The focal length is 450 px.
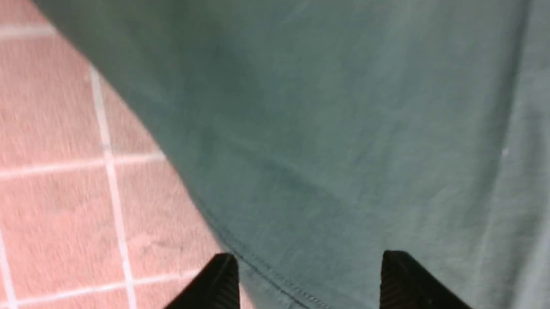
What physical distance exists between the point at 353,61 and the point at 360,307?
0.109 m

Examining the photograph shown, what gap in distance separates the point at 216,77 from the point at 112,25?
3.8cm

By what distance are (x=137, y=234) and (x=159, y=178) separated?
0.073 feet

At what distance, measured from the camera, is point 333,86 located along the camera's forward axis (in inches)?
7.14

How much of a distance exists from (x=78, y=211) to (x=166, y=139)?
4.0cm

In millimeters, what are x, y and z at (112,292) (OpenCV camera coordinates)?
(-60, 51, 169)

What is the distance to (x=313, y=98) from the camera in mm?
180

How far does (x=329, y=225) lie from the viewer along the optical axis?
0.620ft

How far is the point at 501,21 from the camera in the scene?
0.633ft

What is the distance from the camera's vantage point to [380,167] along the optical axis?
0.192 m

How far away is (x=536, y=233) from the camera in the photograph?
21.4 centimetres

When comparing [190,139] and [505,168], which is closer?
[190,139]

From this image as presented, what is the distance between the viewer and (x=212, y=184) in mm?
171

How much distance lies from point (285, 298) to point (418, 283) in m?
0.103

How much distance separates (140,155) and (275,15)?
7.2 centimetres

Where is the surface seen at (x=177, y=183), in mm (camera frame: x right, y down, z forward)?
(-36, 11, 169)

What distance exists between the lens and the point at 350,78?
18.3 cm

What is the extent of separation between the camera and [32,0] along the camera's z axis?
5.99 inches

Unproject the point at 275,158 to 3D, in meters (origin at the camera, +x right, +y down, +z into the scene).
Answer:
(0.000, 0.002, 0.177)

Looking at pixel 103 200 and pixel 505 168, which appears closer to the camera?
pixel 103 200
